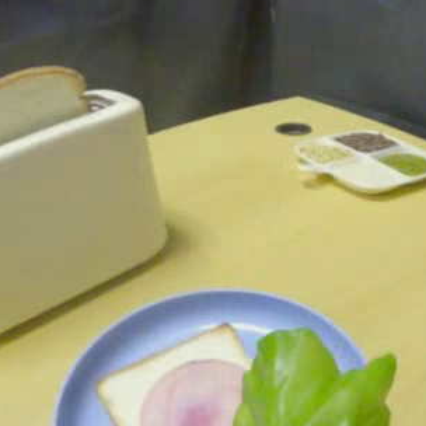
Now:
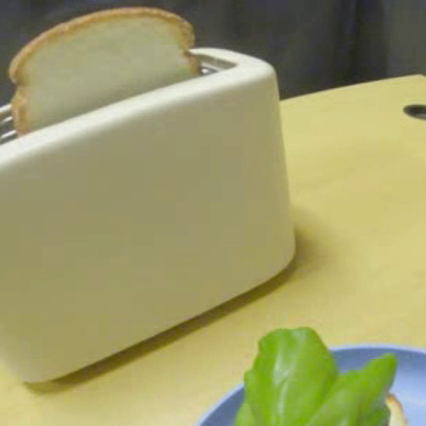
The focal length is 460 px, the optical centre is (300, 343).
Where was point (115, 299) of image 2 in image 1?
[33, 273]
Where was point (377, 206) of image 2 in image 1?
[238, 204]
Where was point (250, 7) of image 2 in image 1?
[152, 43]
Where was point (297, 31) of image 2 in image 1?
[192, 63]
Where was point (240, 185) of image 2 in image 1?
[118, 187]
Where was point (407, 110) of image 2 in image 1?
[278, 128]
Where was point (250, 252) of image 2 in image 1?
[129, 238]
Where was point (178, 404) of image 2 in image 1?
[80, 351]
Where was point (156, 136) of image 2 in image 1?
[59, 155]
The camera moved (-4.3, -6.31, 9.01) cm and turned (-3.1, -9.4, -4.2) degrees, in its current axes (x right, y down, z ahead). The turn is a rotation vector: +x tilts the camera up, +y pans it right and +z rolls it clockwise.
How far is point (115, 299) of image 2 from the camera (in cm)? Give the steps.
Same point in image 1: (33, 273)
Lens distortion: too large to triangulate
Estimated depth ~ 24.3 cm
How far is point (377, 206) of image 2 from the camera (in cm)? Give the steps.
Same point in image 1: (238, 204)
Lens distortion: too large to triangulate
Estimated depth ~ 38.2 cm
